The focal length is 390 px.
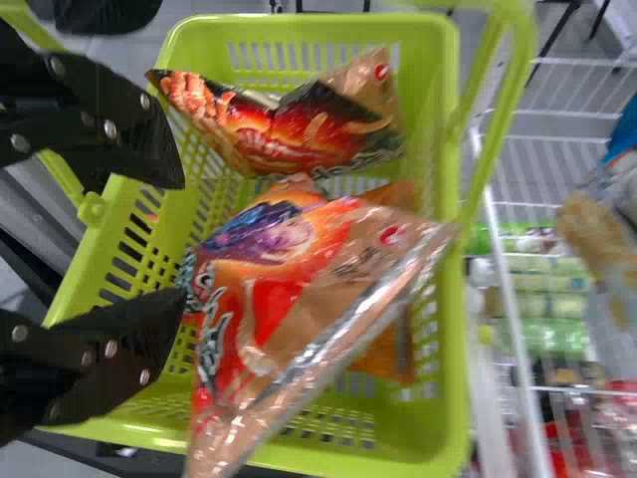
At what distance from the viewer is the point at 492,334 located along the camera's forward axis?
0.653m

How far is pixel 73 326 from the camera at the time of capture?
12.5cm

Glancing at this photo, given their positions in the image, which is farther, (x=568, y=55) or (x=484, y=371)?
(x=568, y=55)

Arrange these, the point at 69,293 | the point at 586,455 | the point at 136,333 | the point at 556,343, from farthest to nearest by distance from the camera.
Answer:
the point at 556,343, the point at 586,455, the point at 69,293, the point at 136,333

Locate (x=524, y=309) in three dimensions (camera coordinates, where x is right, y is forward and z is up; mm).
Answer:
(325, 630, -118)

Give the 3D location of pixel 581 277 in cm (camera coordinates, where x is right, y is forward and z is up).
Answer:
(40.3, 60.6, -6.3)

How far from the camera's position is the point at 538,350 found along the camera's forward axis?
604 millimetres

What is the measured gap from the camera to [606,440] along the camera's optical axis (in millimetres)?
393

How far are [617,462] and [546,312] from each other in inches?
10.75

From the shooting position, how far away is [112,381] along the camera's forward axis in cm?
12.7

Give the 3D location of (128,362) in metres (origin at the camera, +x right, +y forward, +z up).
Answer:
(-0.066, 0.132, -0.043)

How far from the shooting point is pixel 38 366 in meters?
0.109

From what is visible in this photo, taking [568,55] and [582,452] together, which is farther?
[568,55]

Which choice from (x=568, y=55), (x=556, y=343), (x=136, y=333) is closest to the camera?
(x=136, y=333)

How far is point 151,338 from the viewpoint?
145 mm

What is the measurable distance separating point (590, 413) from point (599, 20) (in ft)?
6.639

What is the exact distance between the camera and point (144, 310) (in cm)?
14.6

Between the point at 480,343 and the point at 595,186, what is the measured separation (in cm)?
34.7

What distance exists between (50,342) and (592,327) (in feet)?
2.397

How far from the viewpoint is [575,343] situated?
23.72 inches

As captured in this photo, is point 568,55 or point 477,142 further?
point 568,55

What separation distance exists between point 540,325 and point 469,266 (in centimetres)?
14.1

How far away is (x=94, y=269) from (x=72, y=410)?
6.53 inches
